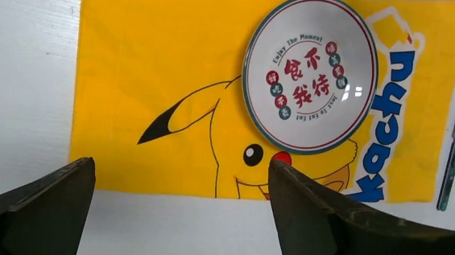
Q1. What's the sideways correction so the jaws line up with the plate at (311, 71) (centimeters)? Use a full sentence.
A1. Lining my fingers up with the plate takes a sideways move of 16.1 cm right.

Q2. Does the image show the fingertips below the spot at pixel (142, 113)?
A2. Yes.

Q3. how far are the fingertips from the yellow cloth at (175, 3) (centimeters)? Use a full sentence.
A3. The yellow cloth is located 26.3 cm from the end effector's fingertips.

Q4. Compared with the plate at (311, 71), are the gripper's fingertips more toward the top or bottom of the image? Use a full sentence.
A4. The gripper's fingertips are nearer the bottom of the image than the plate at (311, 71).

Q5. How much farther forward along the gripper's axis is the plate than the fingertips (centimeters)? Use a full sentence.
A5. Moving straight along its axis, the tool tip reaches the level of the plate after 24.2 cm.

